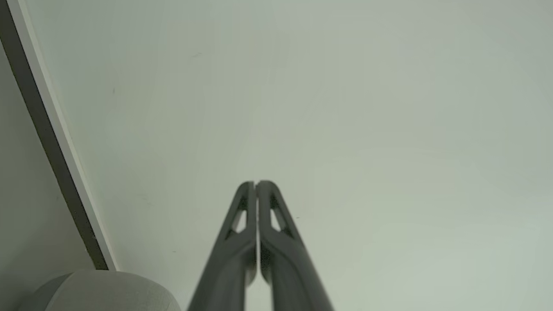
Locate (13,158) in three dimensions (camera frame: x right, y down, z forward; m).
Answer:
(-0.542, 0.006, 0.590)

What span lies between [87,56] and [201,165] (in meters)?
0.321

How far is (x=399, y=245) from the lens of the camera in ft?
2.902

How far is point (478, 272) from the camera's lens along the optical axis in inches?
37.47

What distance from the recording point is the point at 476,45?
60.3cm

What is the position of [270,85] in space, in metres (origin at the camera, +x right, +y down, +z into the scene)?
(-0.014, -0.138, 0.627)

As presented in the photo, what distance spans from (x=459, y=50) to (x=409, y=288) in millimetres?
726

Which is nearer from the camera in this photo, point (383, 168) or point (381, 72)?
point (381, 72)

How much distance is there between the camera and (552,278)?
983mm

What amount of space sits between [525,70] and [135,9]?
2.420ft

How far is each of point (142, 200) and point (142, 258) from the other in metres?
0.235

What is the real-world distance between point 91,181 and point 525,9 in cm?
96.2

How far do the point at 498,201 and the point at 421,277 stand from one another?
1.050 feet

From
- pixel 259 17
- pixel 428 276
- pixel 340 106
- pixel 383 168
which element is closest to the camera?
pixel 259 17

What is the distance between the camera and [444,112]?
674mm

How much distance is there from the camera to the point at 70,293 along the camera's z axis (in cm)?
56.8

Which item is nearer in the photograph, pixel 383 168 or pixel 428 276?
pixel 383 168

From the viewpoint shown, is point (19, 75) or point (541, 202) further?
point (541, 202)

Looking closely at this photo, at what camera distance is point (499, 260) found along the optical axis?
924mm

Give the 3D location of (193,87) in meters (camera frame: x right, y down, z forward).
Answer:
(-0.167, -0.137, 0.622)

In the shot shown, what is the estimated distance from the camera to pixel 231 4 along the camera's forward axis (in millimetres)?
546

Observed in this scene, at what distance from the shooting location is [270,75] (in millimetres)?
618

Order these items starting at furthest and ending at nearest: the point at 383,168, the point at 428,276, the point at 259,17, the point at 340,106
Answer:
1. the point at 428,276
2. the point at 383,168
3. the point at 340,106
4. the point at 259,17
